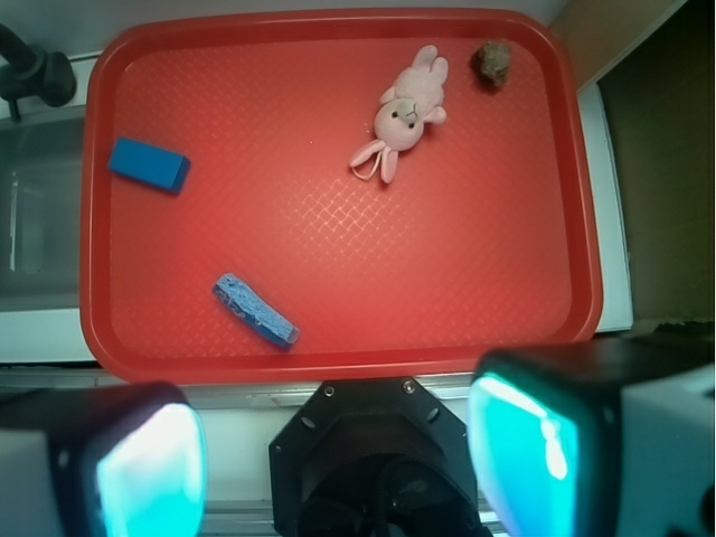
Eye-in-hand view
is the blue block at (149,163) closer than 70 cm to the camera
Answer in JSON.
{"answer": true}

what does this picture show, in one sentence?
It's a gripper camera's view down onto a red tray with a handful of small objects spread across it.

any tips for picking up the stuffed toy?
Grip it gently around the body, since it's soft and the limbs or cord could snag.

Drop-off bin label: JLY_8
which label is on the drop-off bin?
The drop-off bin is labelled JLY_8.

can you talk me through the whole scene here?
A red tray holds a few small items: a pink rabbit toy, a smooth blue block, a rough-looking blue stick-like piece and a small brown lump. There's a grey basin on the left, and the gripper's fingers show at the bottom with a bright cyan glow on them.

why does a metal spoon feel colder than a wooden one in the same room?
Metal conducts heat away from your hand faster than wood does.

